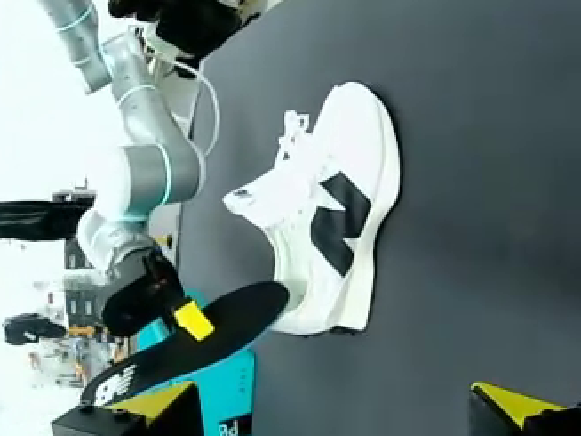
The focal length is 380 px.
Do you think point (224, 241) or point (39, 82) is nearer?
point (224, 241)

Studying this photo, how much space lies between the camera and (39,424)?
8.826ft

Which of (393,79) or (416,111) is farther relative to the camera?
(393,79)

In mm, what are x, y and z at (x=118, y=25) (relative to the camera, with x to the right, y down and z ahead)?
(-1528, -1668, 2705)

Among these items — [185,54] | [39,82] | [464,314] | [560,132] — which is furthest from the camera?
[39,82]

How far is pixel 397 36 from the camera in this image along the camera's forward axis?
410 mm

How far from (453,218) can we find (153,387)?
0.327 meters

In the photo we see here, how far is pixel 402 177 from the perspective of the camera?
1.277 feet

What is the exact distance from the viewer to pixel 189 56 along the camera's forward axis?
2.303 meters

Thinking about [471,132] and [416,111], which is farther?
[416,111]

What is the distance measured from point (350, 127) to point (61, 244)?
3.260 metres

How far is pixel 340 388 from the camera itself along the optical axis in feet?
1.459

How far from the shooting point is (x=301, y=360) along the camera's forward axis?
527 mm

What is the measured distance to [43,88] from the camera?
2563 mm

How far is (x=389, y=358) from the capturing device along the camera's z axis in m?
0.379

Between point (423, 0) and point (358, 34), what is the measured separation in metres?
0.118

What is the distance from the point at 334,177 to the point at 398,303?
149 mm

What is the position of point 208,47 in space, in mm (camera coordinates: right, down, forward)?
(-555, -1115, 2244)

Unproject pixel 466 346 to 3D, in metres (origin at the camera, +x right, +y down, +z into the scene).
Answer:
(0.159, 0.116, 0.300)

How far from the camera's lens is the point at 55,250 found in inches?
112.16

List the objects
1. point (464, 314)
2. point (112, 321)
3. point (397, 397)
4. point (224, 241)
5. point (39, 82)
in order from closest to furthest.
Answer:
point (464, 314)
point (397, 397)
point (112, 321)
point (224, 241)
point (39, 82)

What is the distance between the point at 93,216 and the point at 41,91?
9.562ft

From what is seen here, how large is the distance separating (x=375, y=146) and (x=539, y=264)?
202 millimetres
